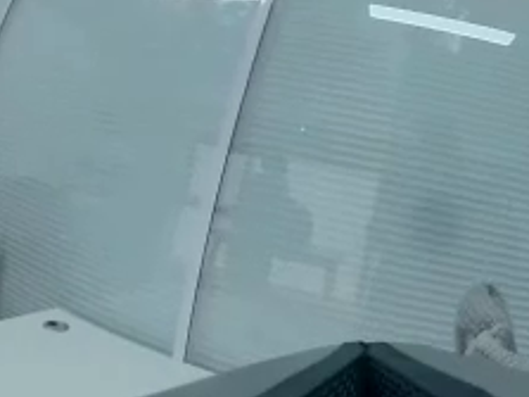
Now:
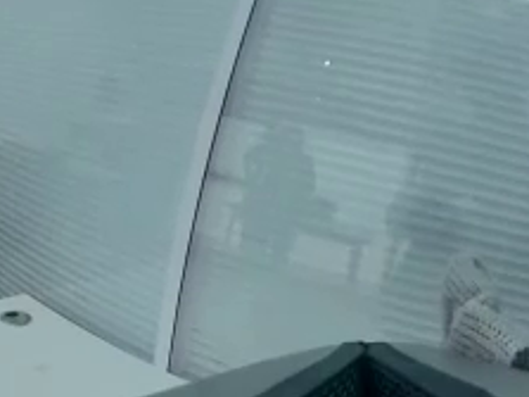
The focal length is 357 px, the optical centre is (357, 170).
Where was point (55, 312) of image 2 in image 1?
[89, 322]
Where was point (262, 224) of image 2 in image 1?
[256, 247]
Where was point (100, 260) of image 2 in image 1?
[127, 278]
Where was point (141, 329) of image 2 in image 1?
[158, 338]
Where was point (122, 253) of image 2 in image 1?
[146, 271]
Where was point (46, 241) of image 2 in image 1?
[76, 264]
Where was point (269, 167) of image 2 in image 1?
[261, 205]
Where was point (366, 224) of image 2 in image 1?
[331, 245]
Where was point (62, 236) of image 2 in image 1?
[92, 260]
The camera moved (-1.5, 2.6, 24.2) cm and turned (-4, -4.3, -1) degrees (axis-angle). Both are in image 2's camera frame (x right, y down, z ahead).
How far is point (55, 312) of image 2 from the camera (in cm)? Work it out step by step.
Same point in image 1: (89, 322)
Lens distortion: too large to triangulate
Depth by eye: about 59.9 cm
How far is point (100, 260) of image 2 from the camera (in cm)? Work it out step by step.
Same point in image 1: (127, 278)
Lens distortion: too large to triangulate
Depth by eye: about 61.5 cm
